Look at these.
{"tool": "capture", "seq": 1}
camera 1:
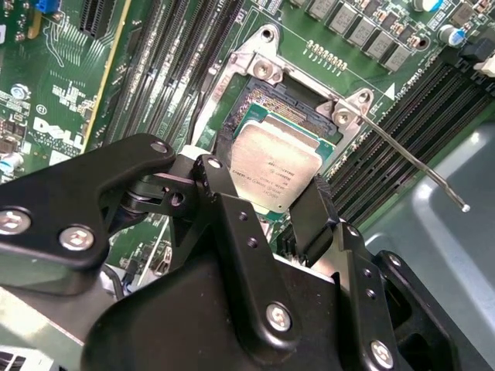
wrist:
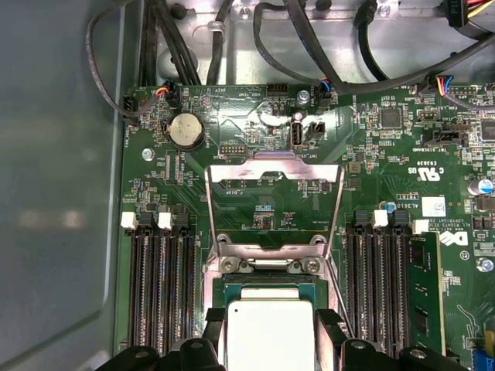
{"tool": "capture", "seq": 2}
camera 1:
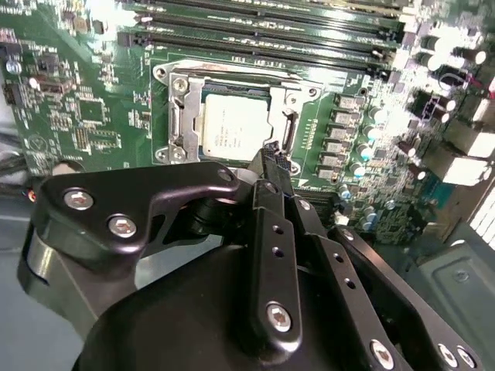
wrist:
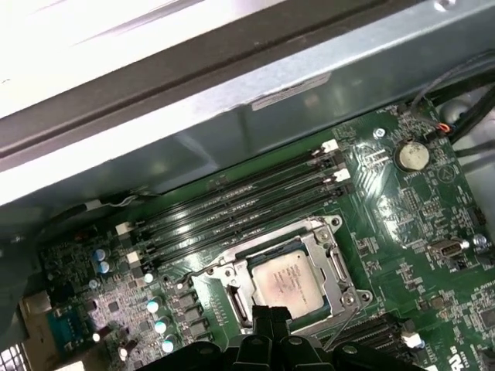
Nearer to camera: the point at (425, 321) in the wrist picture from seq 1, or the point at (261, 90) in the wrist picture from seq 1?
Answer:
The point at (425, 321) in the wrist picture from seq 1.
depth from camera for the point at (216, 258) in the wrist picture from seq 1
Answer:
Roughly 17.4 cm.
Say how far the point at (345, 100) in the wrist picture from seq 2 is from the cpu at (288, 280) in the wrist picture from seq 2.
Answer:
Roughly 11.9 cm.
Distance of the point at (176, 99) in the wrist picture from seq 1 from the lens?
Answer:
Roughly 18.3 cm.
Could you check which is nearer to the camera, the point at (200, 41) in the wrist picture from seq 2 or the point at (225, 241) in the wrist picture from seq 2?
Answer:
The point at (200, 41) in the wrist picture from seq 2.
